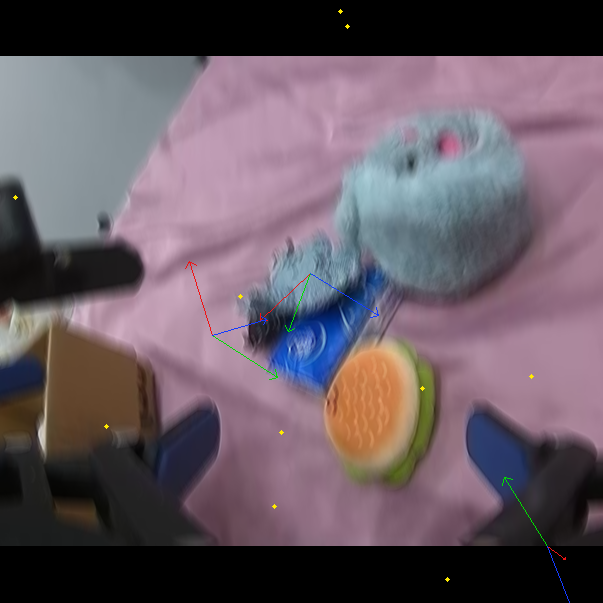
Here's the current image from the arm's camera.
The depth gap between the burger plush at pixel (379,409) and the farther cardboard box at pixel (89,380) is 4.2 inches.
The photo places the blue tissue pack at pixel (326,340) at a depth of 9.6 inches.
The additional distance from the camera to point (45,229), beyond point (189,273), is 36.0 inches.
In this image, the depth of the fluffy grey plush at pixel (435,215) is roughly 7.7 inches.
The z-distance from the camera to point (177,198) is 18.0 inches.
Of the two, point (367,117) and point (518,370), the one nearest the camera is point (518,370).
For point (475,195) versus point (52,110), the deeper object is point (52,110).
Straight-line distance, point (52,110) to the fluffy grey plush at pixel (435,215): 55.5 inches.
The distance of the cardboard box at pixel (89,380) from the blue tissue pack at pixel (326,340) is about 6.7 inches.
